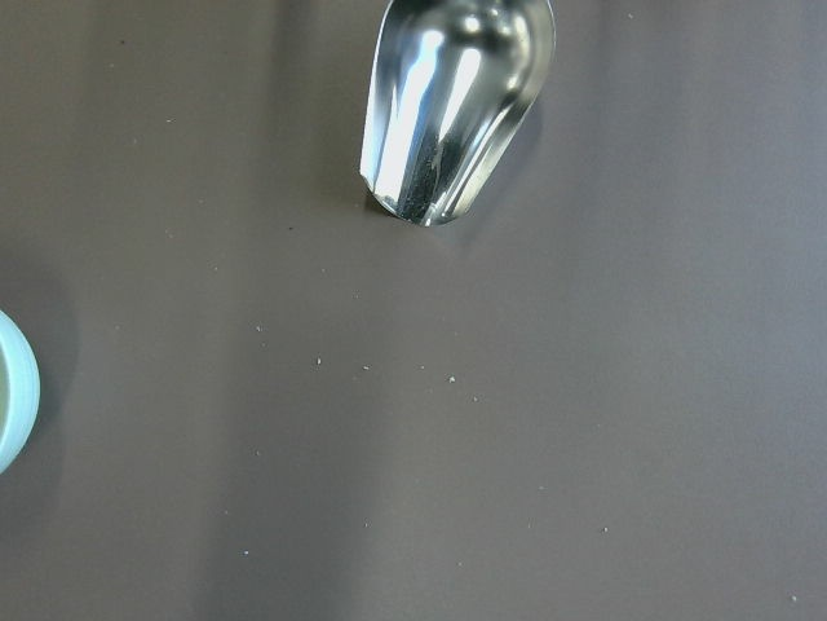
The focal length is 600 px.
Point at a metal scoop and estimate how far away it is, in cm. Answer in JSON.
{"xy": [460, 65], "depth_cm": 34.5}
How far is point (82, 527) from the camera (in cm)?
36.5
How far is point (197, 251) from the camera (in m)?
0.372
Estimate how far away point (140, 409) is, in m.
0.368
